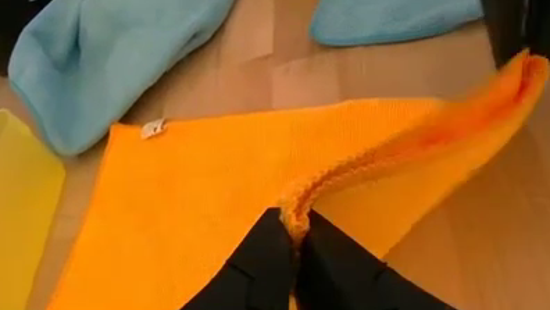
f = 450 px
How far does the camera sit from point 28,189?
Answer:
roughly 321 millimetres
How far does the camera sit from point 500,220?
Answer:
roughly 217 millimetres
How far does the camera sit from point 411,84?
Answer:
roughly 277 millimetres
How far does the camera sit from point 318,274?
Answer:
roughly 77 millimetres
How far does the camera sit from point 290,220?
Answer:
roughly 99 millimetres
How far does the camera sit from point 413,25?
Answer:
roughly 293 millimetres
